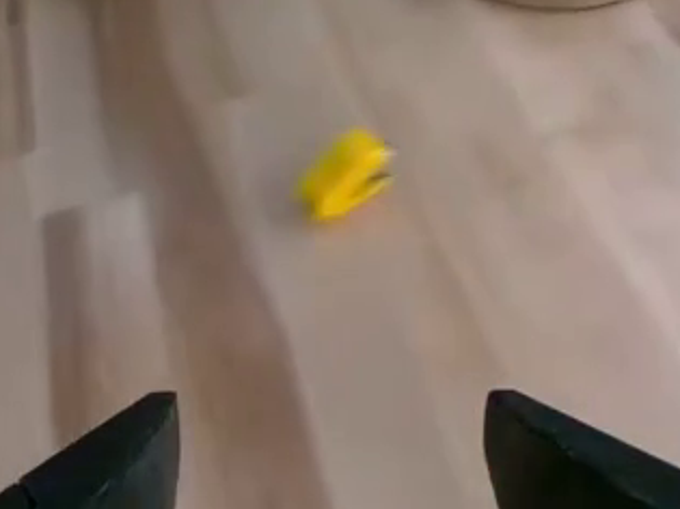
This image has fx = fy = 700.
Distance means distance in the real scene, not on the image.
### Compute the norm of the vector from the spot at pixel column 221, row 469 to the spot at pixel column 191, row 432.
Somewhere around 17 millimeters.

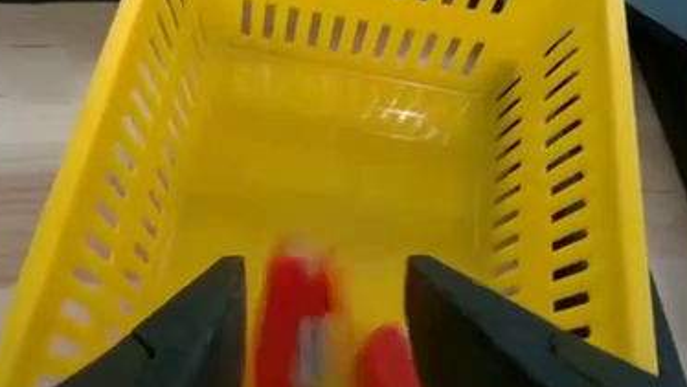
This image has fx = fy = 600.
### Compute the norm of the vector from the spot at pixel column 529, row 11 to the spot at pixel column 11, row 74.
Somewhere around 157 millimeters.

